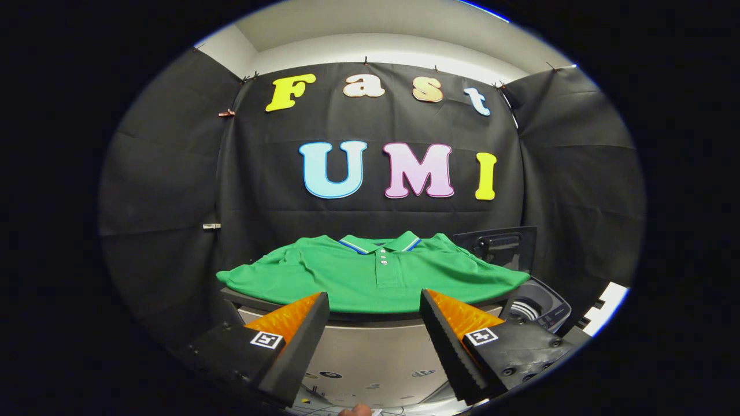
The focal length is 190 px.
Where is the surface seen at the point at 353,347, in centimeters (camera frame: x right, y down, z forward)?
(-2.7, 19.5, 16.8)

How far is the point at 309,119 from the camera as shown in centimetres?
78.0

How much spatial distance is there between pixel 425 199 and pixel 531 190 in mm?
779

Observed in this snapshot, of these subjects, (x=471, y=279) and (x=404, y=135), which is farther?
(x=404, y=135)

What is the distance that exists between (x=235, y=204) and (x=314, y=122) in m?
0.624

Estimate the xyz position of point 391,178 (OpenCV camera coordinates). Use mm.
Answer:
(75, -175, 870)

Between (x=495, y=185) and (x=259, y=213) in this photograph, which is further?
(x=495, y=185)

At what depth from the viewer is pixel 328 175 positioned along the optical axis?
829 mm

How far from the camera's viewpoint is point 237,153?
73.8 centimetres

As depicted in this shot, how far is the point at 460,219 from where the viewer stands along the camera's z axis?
3.079 feet

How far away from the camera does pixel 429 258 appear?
254 millimetres

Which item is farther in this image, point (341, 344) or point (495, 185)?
point (495, 185)

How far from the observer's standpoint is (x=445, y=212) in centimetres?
92.3

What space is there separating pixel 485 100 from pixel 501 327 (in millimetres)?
1435

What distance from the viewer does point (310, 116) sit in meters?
0.779

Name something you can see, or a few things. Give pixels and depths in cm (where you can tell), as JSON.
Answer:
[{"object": "green polo shirt", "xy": [370, 274], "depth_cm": 23.1}, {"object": "grey table", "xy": [370, 341], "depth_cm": 16.7}, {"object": "washing machine", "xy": [537, 309]}]

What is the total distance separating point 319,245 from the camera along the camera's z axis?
349 mm

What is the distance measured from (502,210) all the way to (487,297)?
1054 millimetres
